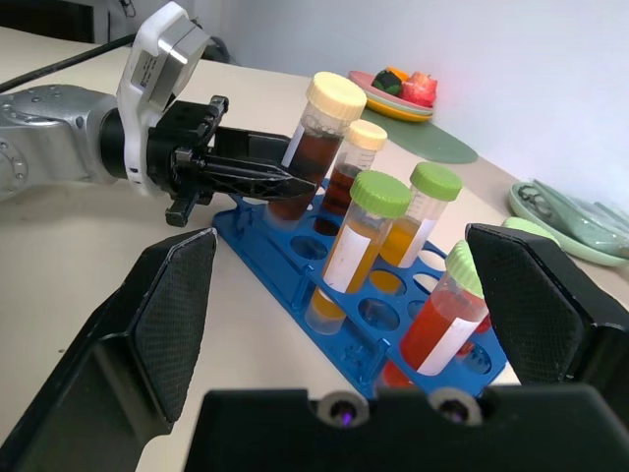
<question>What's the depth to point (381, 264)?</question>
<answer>29 cm</answer>
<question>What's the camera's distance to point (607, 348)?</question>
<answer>6 cm</answer>
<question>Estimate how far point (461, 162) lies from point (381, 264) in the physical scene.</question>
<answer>48 cm</answer>
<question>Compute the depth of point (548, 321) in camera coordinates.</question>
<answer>7 cm</answer>
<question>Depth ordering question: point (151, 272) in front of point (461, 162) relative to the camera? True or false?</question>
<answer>true</answer>
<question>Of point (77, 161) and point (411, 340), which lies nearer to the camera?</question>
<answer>point (411, 340)</answer>
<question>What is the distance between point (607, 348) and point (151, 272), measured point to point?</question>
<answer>8 cm</answer>
